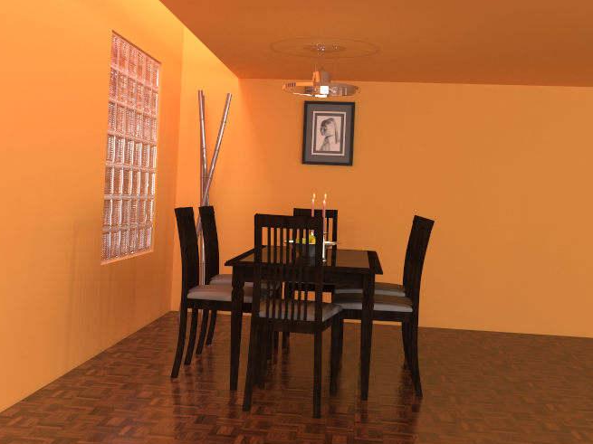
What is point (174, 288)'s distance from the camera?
5.86 metres

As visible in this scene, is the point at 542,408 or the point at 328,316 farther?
the point at 542,408

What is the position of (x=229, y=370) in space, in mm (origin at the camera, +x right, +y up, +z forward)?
(-334, -734, 4018)

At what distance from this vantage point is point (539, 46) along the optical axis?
13.8 ft

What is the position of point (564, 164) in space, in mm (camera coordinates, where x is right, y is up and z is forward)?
(1840, 403, 5619)

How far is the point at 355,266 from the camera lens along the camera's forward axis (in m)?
3.63

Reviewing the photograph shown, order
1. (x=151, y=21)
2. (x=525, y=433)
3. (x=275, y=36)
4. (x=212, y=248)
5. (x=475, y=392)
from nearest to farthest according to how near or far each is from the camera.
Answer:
(x=525, y=433) → (x=475, y=392) → (x=275, y=36) → (x=212, y=248) → (x=151, y=21)

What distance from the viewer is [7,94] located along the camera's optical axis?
295cm

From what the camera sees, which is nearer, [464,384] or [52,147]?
[52,147]

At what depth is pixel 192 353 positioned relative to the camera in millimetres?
4081

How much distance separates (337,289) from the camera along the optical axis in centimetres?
427

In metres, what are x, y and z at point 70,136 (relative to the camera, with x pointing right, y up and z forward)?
(-1.04, 0.39, 3.62)

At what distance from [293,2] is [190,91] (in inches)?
98.8

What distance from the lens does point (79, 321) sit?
3.90 m

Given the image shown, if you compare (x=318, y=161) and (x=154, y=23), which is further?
(x=318, y=161)

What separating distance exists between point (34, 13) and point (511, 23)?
6.93 feet

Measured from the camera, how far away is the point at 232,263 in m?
3.57

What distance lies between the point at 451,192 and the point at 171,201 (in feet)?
6.48

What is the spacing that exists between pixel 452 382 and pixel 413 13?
5.87ft

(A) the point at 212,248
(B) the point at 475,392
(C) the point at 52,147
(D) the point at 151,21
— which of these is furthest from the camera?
(D) the point at 151,21

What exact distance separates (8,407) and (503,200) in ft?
12.1

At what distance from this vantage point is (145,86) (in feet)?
16.0

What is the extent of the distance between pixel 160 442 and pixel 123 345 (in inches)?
68.1
